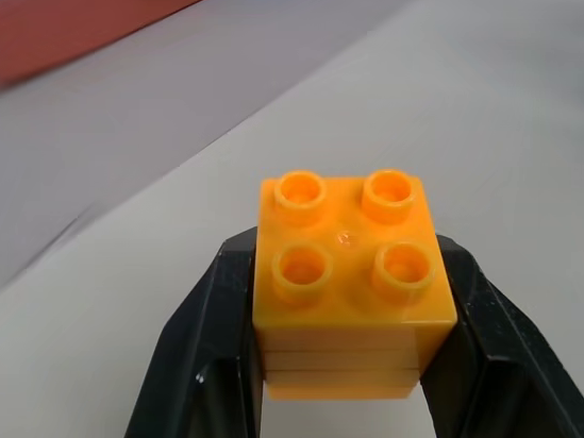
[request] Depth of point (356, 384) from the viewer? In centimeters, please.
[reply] roughly 7.9 centimeters
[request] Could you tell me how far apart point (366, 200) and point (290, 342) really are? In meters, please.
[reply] roughly 0.028 meters
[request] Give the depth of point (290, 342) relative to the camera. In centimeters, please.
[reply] roughly 6.8 centimeters
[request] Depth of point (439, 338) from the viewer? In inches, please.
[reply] roughly 2.6 inches
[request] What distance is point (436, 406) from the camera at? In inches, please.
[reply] roughly 2.8 inches
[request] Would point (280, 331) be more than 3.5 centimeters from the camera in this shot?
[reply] yes
